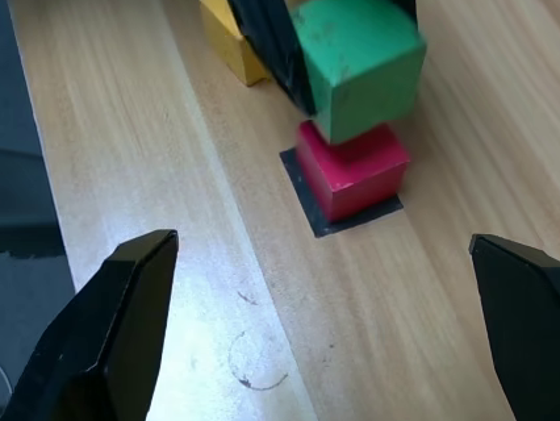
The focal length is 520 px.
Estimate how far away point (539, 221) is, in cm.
26.2
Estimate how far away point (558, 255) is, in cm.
25.5
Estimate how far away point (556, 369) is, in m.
0.09
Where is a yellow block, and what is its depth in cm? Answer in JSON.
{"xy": [228, 41], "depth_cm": 27.9}
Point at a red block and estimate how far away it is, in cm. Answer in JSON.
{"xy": [356, 173], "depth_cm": 23.4}
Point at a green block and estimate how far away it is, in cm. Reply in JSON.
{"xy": [362, 44], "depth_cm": 18.5}
